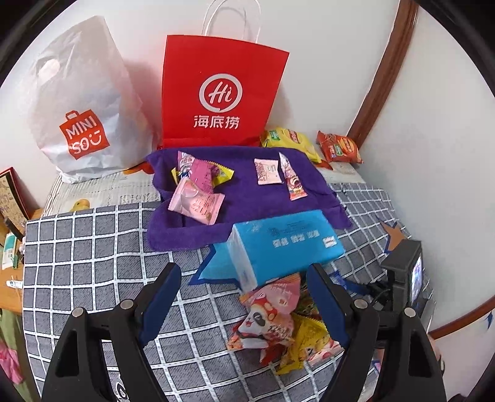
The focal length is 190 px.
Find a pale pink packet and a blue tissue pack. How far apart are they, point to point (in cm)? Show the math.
Pale pink packet: pixel (189, 201), depth ≈ 26.1 cm
Blue tissue pack: pixel (262, 251), depth ≈ 22.6 cm
Gap in the image plane ≈ 11.7 cm
Depth gap = 26.1 - 22.6 = 3.5 cm
Total distance = √(gap in the image plane² + depth gap²) = √(11.7² + 3.5²) = 12.2 cm
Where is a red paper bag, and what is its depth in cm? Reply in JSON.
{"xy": [219, 84], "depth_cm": 29.5}
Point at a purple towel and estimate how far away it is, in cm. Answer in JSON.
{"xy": [248, 201], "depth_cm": 34.9}
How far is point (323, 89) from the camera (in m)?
0.47
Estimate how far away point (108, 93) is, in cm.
19.5
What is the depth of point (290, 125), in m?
0.55
